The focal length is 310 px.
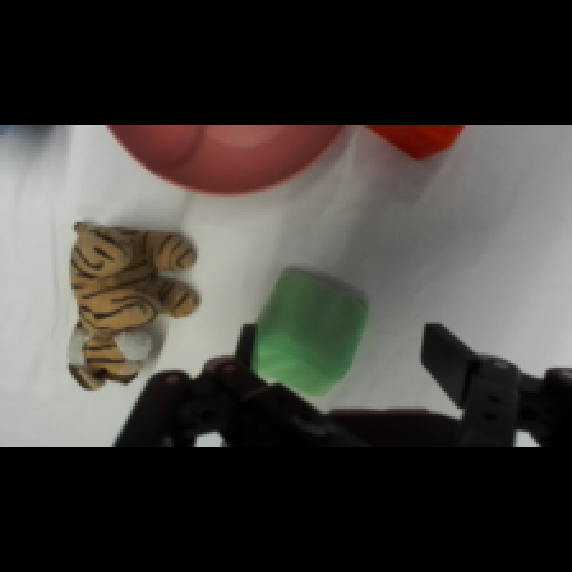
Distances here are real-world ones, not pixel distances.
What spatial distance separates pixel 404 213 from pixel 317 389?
15.4 cm

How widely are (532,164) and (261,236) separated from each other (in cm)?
21.2

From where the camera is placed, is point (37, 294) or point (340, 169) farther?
point (37, 294)

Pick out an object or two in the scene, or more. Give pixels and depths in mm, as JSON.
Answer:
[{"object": "small striped tiger toy", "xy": [121, 300], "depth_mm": 219}, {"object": "green triangle", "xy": [310, 330], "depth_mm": 226}, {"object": "pink bowl", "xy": [223, 154], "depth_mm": 237}]

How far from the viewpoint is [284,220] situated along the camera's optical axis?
0.253 meters

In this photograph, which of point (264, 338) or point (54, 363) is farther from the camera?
point (54, 363)

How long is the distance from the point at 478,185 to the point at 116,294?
0.923 ft

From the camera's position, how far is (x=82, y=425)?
30.9 cm

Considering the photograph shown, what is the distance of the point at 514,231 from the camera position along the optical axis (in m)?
0.241

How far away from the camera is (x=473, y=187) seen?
0.237 m

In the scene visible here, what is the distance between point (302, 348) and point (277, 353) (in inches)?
0.81

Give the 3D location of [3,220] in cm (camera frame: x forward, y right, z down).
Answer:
(27.3, -25.0, -6.1)

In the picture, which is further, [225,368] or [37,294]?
[37,294]

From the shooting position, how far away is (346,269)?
257mm

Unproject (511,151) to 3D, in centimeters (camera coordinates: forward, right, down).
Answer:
(23.0, 16.8, -10.3)

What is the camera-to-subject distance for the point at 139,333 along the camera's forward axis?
0.815 feet

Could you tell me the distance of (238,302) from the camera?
0.887 ft

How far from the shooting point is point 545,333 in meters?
0.255
